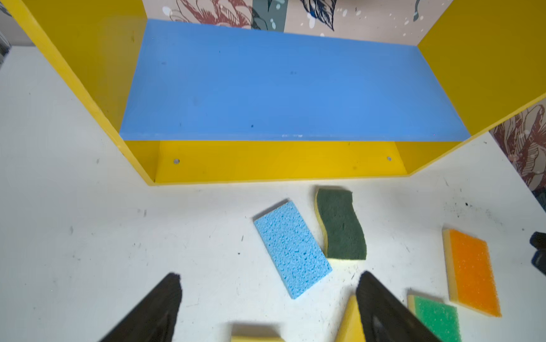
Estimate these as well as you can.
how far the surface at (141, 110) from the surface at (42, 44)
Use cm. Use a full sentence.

A string stretched from the surface at (141, 110) to the surface at (42, 44) would measure 11.1 cm.

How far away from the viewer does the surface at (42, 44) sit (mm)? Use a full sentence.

In camera coordinates, the surface at (42, 44) has a depth of 136 mm.

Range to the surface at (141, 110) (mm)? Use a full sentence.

Measured from the camera, the surface at (141, 110) is 246 mm away.

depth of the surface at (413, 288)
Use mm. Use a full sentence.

Relative to the camera, the surface at (413, 288) sits at a depth of 370 mm.

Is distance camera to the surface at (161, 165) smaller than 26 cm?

no

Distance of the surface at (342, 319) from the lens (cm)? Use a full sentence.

In this image, the depth of the surface at (342, 319) is roughly 32.9 cm.

